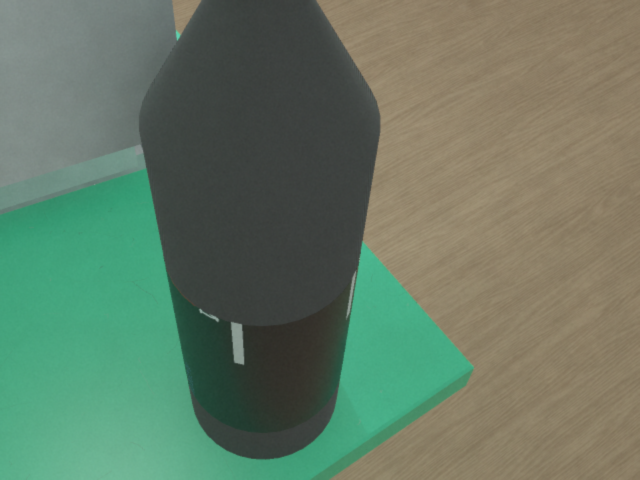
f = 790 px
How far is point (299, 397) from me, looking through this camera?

15.5 in

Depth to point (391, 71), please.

71.3 in

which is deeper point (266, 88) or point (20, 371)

point (20, 371)

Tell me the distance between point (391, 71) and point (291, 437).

58.1 in

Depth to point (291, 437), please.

17.0 in

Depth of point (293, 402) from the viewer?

15.5 in

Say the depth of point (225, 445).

17.6 in

